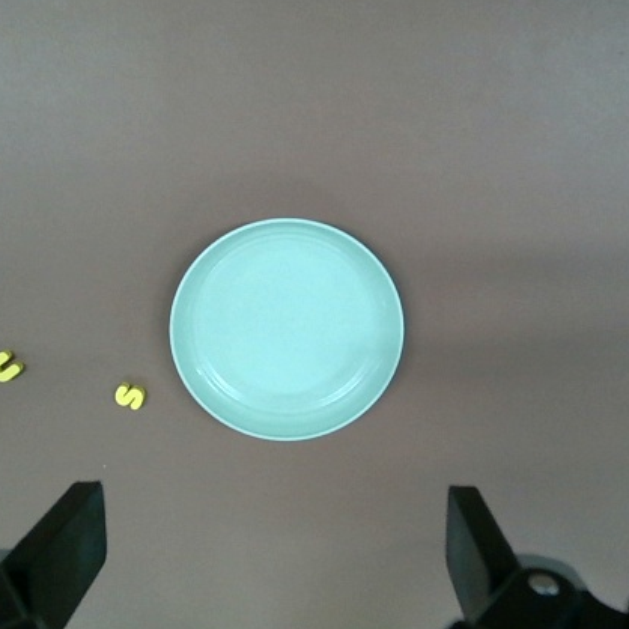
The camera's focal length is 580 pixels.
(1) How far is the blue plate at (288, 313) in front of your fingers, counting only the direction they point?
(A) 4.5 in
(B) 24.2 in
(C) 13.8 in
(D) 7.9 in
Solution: C
